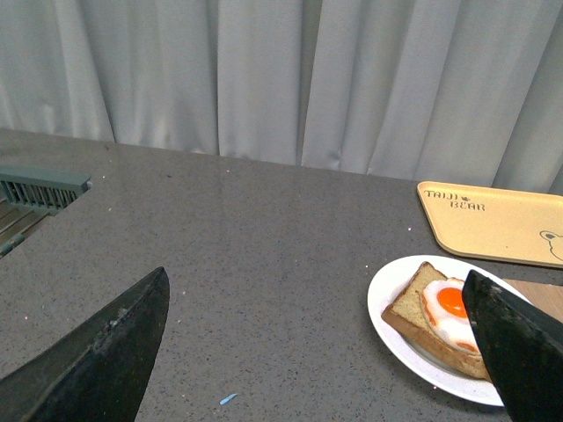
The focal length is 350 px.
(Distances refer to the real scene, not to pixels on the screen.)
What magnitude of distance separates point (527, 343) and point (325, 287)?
0.391 metres

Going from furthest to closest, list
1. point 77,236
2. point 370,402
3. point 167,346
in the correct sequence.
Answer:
point 77,236 → point 167,346 → point 370,402

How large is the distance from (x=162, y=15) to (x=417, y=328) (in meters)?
0.656

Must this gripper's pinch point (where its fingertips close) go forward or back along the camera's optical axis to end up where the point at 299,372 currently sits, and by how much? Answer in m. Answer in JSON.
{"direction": "forward", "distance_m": 0.252}

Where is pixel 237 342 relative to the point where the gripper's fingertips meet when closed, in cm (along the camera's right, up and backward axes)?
(-5.8, -11.9, -27.9)

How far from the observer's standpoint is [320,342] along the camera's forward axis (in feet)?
1.265

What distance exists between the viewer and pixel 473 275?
0.095 meters

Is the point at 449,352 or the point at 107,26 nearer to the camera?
the point at 449,352

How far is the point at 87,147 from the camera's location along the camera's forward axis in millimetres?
807

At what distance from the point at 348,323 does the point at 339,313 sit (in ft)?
0.056

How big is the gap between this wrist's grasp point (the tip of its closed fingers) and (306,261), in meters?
0.403

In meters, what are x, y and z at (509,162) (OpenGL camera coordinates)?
(0.455, 0.107, -0.692)

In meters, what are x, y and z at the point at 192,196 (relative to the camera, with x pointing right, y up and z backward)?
(-0.161, 0.036, -0.638)

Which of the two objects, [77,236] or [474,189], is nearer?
[77,236]

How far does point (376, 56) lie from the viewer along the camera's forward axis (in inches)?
24.16

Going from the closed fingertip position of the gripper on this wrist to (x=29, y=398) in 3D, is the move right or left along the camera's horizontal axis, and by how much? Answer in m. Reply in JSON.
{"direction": "left", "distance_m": 0.051}

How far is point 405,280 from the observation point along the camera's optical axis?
448 millimetres

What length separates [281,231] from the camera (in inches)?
22.01

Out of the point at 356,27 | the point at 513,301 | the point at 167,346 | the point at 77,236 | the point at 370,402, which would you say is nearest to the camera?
the point at 513,301

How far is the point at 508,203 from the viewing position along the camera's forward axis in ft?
2.211

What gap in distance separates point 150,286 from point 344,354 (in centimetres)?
33.2

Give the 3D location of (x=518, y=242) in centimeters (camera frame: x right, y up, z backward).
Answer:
(38.8, -4.3, -56.9)

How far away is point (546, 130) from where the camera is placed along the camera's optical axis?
635 millimetres

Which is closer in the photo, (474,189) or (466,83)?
(466,83)

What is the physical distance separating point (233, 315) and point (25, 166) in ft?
1.868

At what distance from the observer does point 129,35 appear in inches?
26.73

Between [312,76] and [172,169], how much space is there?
33.6 centimetres
